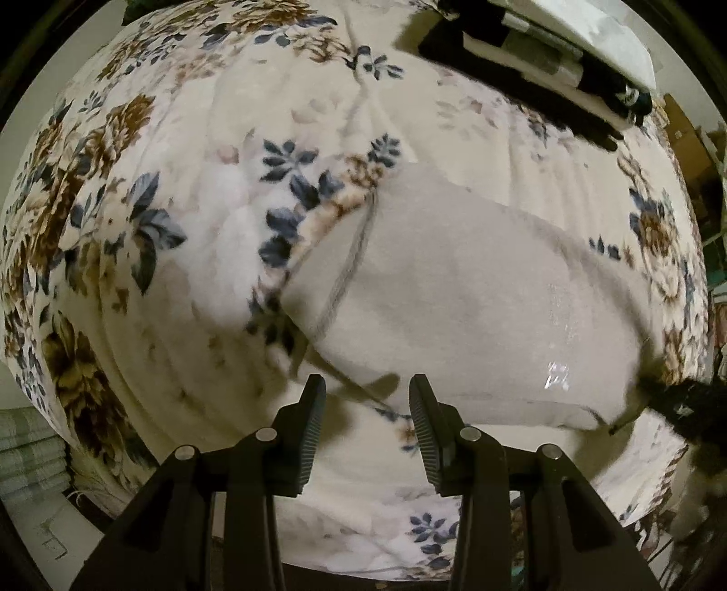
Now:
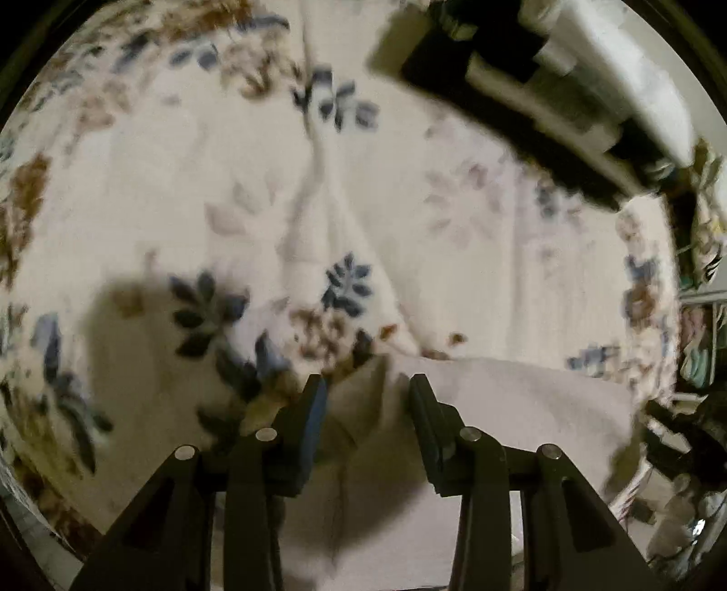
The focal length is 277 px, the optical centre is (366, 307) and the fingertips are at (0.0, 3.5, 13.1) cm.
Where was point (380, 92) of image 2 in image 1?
[404, 60]
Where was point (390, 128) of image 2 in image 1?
[412, 78]
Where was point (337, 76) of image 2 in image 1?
[374, 52]
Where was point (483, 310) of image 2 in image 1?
[486, 175]
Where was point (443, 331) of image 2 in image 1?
[455, 182]
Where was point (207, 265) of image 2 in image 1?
[290, 137]
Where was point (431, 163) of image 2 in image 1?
[441, 97]
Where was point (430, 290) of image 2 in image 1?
[443, 158]
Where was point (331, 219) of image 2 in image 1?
[373, 116]
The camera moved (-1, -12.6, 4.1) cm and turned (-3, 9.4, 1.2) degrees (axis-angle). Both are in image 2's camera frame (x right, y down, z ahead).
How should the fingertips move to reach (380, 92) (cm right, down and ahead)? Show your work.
In image 1: (404, 60)
Lens distortion: too large to triangulate
Estimated depth ≈ 16.7 cm
Right of the camera ≈ 1.1 cm
Down from the camera ≈ -16.6 cm
Offset = (right, down, depth) - fingertips = (1.1, -16.6, 16.7) - (0.0, 3.5, 13.1) = (1.1, -20.1, 3.6) cm
Between the fingers? no
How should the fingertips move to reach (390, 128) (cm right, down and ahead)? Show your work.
In image 1: (412, 78)
Lens distortion: too large to triangulate
Estimated depth ≈ 16.6 cm
Right of the camera ≈ 1.7 cm
Down from the camera ≈ -12.6 cm
Offset = (right, down, depth) - fingertips = (1.7, -12.6, 16.6) - (0.0, 3.5, 13.1) = (1.7, -16.1, 3.5) cm
Between the fingers? no
